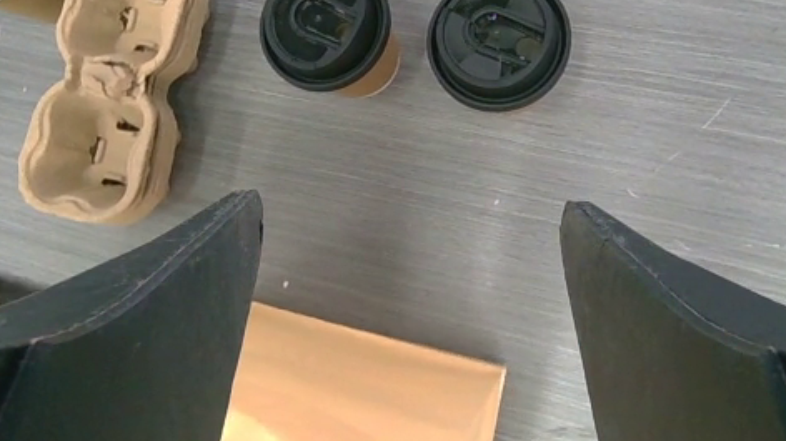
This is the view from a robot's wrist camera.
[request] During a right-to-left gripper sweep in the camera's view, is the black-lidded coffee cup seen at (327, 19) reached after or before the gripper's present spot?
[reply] After.
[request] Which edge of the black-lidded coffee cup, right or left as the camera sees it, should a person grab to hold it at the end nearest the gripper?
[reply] Right.
